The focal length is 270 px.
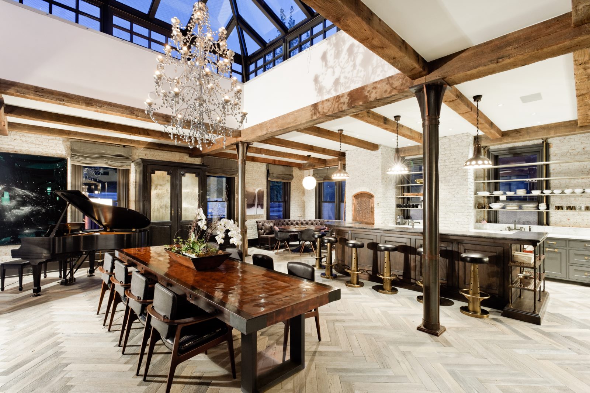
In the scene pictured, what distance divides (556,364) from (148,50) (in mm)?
6958

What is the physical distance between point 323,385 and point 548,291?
4.68 meters

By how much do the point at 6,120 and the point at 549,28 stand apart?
768cm

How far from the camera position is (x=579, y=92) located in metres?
3.50

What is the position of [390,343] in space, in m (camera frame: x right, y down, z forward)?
(1.01, 1.55, 2.86)

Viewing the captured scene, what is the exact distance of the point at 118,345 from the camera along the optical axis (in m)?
2.79

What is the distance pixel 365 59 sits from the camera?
3.66 metres

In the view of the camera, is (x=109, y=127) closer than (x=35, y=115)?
No

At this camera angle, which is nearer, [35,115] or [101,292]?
[101,292]

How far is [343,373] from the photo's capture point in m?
2.34

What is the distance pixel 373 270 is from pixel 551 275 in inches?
134

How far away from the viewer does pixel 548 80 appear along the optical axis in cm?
350

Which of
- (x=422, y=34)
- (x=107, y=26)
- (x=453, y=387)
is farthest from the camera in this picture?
(x=107, y=26)

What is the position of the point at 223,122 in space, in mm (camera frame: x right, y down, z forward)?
(-964, -996, 3627)

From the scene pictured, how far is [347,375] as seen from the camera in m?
2.32

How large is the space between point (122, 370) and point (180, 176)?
18.2 feet

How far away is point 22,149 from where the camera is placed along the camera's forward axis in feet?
18.9

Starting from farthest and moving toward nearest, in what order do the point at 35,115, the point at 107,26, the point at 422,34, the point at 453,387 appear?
1. the point at 107,26
2. the point at 35,115
3. the point at 422,34
4. the point at 453,387

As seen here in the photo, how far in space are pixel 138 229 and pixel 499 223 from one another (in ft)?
25.6

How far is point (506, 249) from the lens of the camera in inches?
146

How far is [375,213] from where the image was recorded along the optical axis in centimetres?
743

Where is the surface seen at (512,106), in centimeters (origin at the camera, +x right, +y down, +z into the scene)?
(355, -146, 441)

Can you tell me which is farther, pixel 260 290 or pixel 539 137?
pixel 539 137
